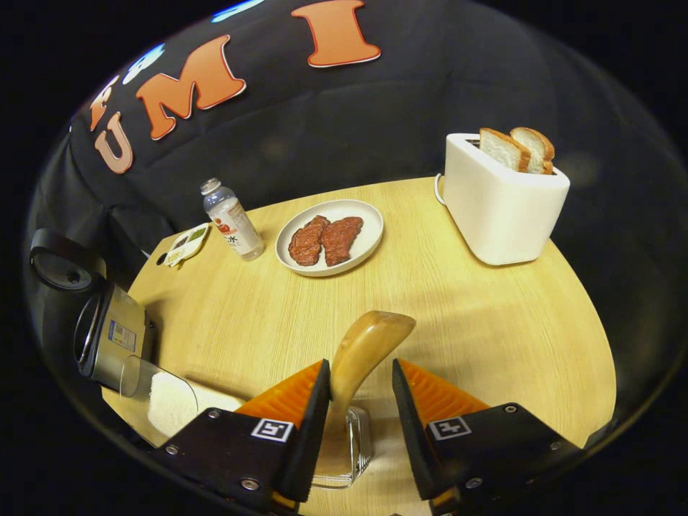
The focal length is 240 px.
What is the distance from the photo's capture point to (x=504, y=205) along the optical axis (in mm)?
207

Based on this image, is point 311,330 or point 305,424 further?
point 311,330

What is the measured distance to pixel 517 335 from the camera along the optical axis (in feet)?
0.668

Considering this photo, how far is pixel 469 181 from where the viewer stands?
0.266 metres

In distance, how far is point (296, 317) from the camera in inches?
12.46

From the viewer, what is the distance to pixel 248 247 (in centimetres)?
42.6

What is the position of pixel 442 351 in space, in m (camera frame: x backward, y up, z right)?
(-0.225, -0.121, 0.111)

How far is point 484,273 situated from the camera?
11.20 inches

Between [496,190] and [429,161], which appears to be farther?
[429,161]

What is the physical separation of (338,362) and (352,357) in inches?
0.43

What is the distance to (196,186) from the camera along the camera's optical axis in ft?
1.989

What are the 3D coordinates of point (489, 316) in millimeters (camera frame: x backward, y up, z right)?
(-236, -82, 179)

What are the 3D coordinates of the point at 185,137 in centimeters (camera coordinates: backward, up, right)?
(-45.8, 39.4, -46.6)

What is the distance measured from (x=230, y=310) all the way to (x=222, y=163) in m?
0.475

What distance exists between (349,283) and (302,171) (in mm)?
404

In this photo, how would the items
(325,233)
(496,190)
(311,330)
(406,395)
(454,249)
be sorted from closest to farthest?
(406,395), (496,190), (311,330), (454,249), (325,233)

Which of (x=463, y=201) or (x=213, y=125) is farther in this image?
(x=213, y=125)

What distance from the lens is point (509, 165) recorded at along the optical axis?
0.655 feet

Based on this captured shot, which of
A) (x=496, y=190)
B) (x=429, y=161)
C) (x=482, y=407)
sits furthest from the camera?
(x=429, y=161)

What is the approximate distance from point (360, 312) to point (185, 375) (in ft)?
1.083

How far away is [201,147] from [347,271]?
585mm

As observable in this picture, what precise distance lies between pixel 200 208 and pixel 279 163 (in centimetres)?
36.7

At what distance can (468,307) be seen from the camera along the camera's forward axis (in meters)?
0.256
